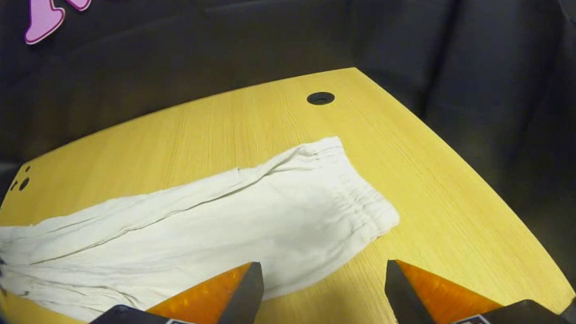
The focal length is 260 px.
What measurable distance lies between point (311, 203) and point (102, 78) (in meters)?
0.503

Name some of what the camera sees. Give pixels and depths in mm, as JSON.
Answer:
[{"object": "trousers", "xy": [192, 234], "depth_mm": 243}, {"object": "table", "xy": [440, 198], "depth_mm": 231}]

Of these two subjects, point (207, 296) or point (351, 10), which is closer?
point (207, 296)

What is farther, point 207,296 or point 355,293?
point 355,293

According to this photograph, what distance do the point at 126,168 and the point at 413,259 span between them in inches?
16.93

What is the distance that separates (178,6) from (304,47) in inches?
10.85

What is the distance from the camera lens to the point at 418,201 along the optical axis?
0.236m

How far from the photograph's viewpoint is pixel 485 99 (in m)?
0.434

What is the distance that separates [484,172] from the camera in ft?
1.599

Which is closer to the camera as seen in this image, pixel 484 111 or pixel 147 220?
pixel 147 220

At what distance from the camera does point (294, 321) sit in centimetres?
16.6

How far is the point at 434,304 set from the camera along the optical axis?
0.079m

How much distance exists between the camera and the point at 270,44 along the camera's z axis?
0.462 metres

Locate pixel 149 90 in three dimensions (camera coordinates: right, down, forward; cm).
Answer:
(-30.4, -17.0, 47.6)

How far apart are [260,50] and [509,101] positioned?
0.550m

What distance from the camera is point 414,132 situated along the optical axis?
1.076 ft

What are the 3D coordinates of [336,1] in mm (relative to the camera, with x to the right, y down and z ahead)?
(86, -358, 403)

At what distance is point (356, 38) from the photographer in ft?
1.582
